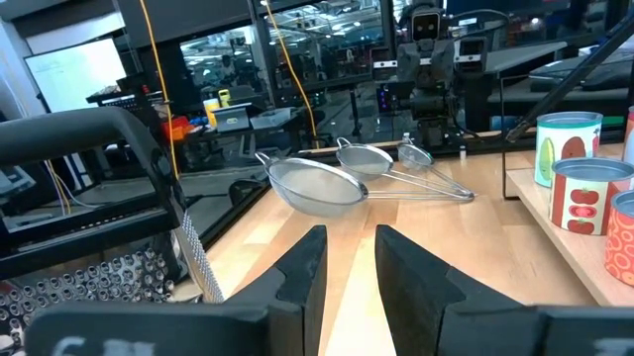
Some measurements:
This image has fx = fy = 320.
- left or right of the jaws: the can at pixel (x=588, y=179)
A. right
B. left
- A
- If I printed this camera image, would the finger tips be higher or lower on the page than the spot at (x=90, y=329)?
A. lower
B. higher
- B
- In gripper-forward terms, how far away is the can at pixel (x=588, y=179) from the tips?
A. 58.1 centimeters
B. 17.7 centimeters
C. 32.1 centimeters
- B
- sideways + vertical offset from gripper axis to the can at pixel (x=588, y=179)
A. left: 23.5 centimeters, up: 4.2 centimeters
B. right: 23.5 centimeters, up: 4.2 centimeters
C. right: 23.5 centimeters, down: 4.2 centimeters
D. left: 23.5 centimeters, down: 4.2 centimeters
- C
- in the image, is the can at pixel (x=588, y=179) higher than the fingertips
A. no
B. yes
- B
